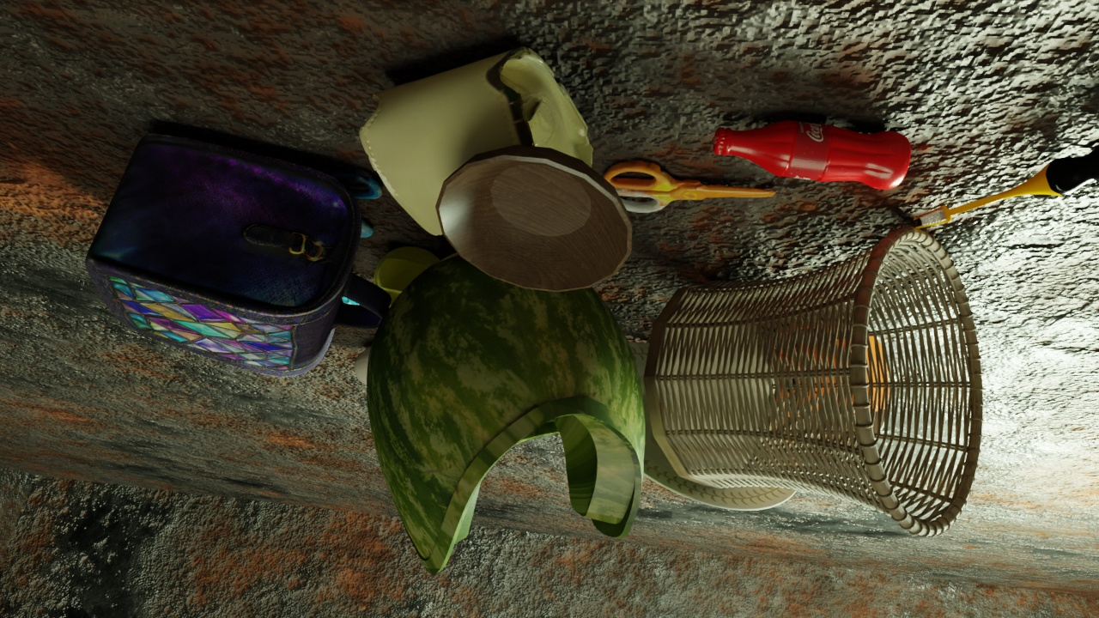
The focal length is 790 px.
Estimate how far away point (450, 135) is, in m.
0.471
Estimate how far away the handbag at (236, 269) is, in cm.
66.7
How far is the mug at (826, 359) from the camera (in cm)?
80.7
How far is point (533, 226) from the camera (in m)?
0.453
